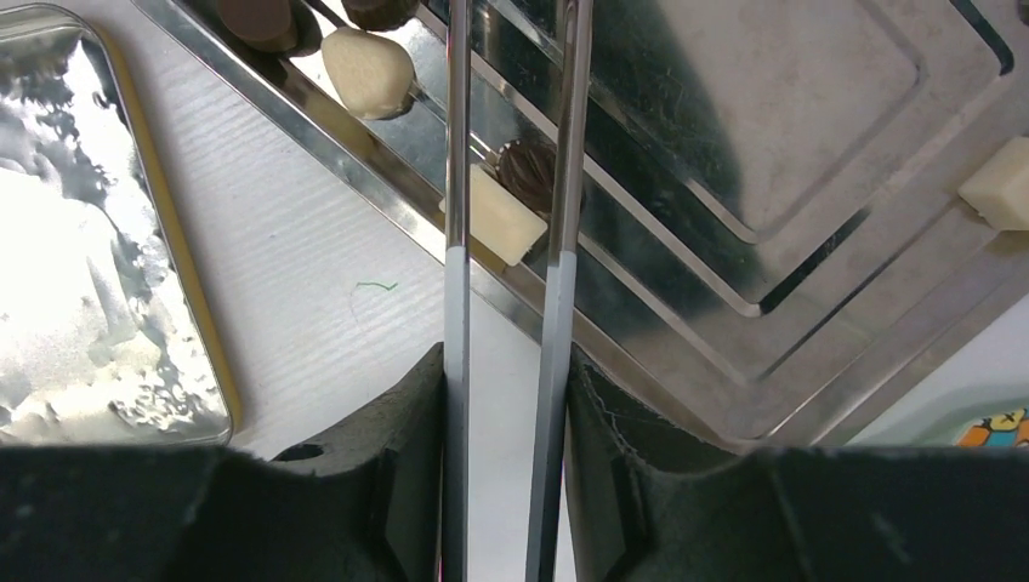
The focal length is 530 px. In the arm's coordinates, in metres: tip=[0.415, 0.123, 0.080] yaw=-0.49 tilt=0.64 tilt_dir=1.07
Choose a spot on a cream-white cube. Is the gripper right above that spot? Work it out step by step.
Cream-white cube: at (995, 190)
Spot straight below the gripper: (507, 298)
Offset right in the picture ~ 0.178 m
Offset up in the picture ~ 0.042 m
Picture right, in the arm's axes = (cos(yaw), sin(yaw)) = (cos(-0.49), sin(-0.49)) = (0.882, -0.471)
Picture up, in the arm's axes = (-sin(yaw), cos(yaw)) = (0.471, 0.882)
Move = offset right * picture right + offset up * picture up = 0.178 * (0.882, -0.471) + 0.042 * (0.471, 0.882) = (0.177, -0.047) m
Goal = tip + move = (0.415, 0.123) + (0.177, -0.047) = (0.592, 0.076) m
Length of the move = sqrt(0.177**2 + (-0.047)**2) = 0.183 m
Lined up (within 0.02 m)? 0.183 >= 0.02, so no
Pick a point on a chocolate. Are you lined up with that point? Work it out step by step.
Chocolate: at (273, 39)
Spot straight below the gripper: (507, 298)
Offset right in the picture ~ -0.081 m
Offset up in the picture ~ 0.094 m
Picture right, in the arm's axes = (cos(yaw), sin(yaw)) = (cos(-0.49), sin(-0.49)) = (0.882, -0.471)
Picture up, in the arm's axes = (-sin(yaw), cos(yaw)) = (0.471, 0.882)
Move = offset right * picture right + offset up * picture up = -0.081 * (0.882, -0.471) + 0.094 * (0.471, 0.882) = (-0.027, 0.121) m
Goal = tip + move = (0.415, 0.123) + (-0.027, 0.121) = (0.388, 0.244) m
Length of the move = sqrt((-0.027)**2 + 0.121**2) = 0.124 m
Lined up (within 0.02 m)? 0.124 >= 0.02, so no
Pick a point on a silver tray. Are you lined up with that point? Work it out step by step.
Silver tray: at (795, 267)
Spot straight below the gripper: (507, 298)
Offset right in the picture ~ 0.116 m
Offset up in the picture ~ 0.011 m
Picture right, in the arm's axes = (cos(yaw), sin(yaw)) = (cos(-0.49), sin(-0.49)) = (0.882, -0.471)
Picture up, in the arm's axes = (-sin(yaw), cos(yaw)) = (0.471, 0.882)
Move = offset right * picture right + offset up * picture up = 0.116 * (0.882, -0.471) + 0.011 * (0.471, 0.882) = (0.107, -0.045) m
Goal = tip + move = (0.415, 0.123) + (0.107, -0.045) = (0.522, 0.078) m
Length of the move = sqrt(0.107**2 + (-0.045)**2) = 0.116 m
Lined up (within 0.02 m)? 0.116 >= 0.02, so no
